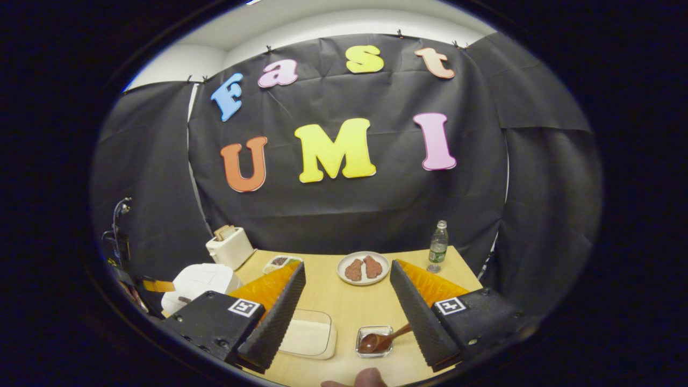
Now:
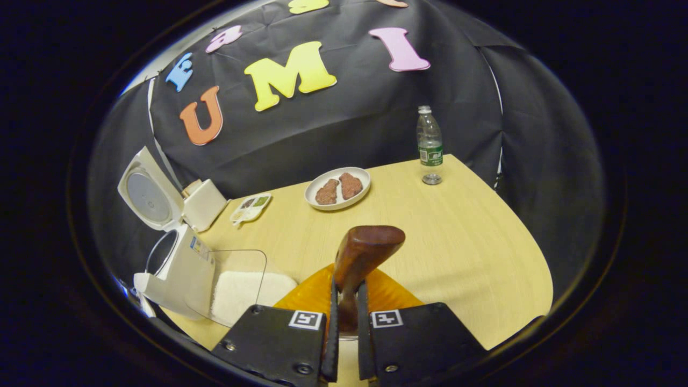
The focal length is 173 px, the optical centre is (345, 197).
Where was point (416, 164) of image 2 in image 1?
[424, 255]
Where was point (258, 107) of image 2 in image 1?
[302, 178]
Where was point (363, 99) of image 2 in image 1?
[394, 193]
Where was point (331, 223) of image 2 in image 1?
[358, 296]
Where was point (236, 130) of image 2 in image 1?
[276, 191]
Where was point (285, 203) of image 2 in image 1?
[317, 271]
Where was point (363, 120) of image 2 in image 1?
[390, 210]
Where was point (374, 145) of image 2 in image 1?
[393, 231]
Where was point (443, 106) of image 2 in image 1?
[456, 200]
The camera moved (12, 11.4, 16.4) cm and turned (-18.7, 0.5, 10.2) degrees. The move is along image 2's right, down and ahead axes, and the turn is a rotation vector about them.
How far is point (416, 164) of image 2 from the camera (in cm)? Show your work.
In image 1: (424, 255)
Lens distortion: too large to triangulate
Estimated depth ~ 53.5 cm
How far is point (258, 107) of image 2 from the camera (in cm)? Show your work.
In image 1: (302, 178)
Lens distortion: too large to triangulate
Estimated depth ~ 56.9 cm
